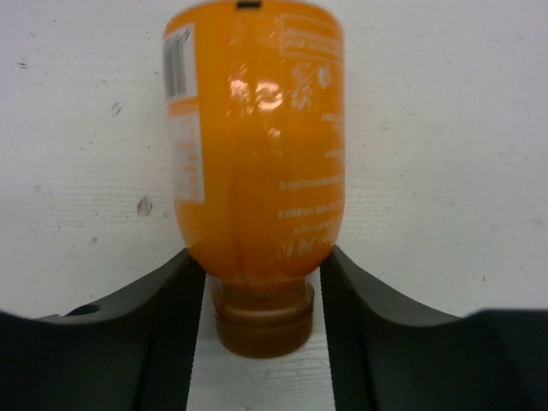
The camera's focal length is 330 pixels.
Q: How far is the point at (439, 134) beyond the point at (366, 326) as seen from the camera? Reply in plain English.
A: Depth-wise, the point at (439, 134) exceeds the point at (366, 326) by 0.091 m.
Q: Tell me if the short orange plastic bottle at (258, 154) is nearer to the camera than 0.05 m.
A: nope
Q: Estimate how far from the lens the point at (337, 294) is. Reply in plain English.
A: The estimated depth of the point at (337, 294) from the camera is 0.106 m.
